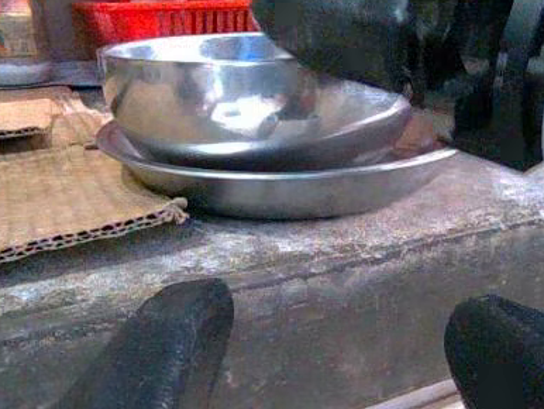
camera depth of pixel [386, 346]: 8.9 inches
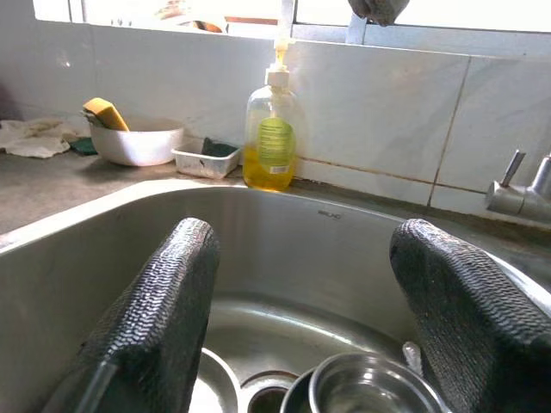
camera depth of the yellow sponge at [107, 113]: 17.7 inches
